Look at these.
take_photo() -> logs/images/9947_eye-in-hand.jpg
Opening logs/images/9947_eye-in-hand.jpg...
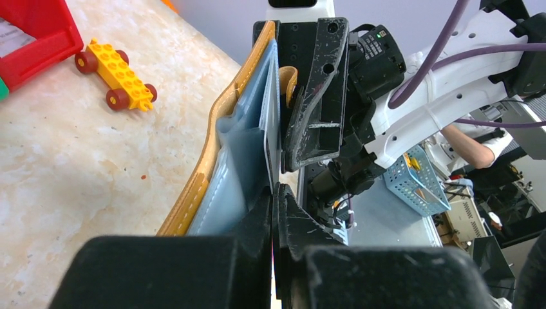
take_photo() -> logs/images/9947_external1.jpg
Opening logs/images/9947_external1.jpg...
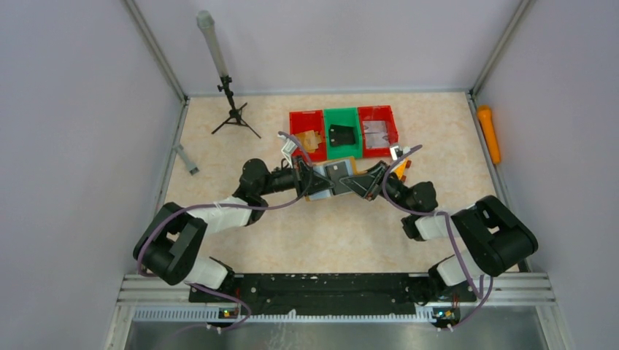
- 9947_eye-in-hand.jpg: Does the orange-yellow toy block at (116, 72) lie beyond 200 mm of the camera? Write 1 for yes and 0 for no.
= 1
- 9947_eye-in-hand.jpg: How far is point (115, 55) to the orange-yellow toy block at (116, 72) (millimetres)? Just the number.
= 33
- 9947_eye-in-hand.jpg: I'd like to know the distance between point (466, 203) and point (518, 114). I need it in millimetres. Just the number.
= 2433
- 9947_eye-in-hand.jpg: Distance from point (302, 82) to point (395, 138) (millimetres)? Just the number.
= 302
